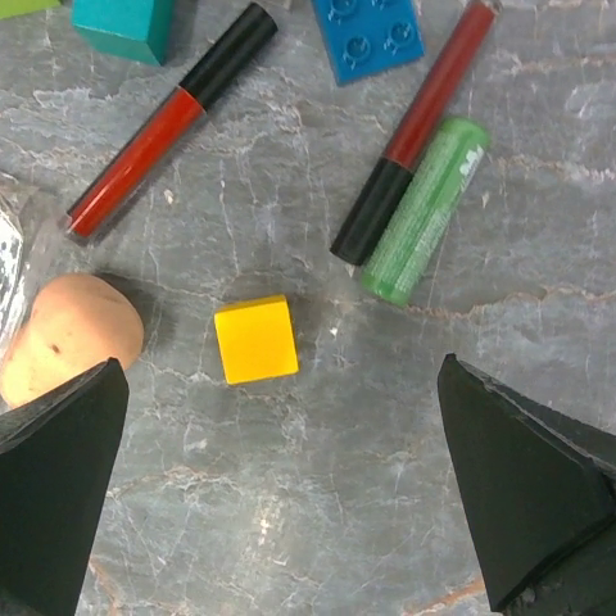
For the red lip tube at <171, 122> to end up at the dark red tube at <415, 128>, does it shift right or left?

Right.

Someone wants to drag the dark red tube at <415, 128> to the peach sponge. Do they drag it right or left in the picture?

Left.

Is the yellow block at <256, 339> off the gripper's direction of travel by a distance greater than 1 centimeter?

Yep.

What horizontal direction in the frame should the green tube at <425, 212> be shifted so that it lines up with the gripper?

Left.

